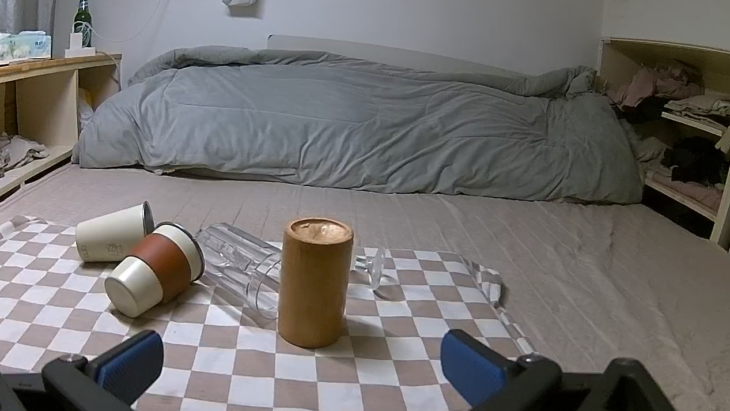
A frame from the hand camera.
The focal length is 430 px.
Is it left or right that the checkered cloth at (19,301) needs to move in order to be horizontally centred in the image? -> Right
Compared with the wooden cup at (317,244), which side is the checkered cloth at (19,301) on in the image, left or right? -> Left
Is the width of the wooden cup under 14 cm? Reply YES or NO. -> YES
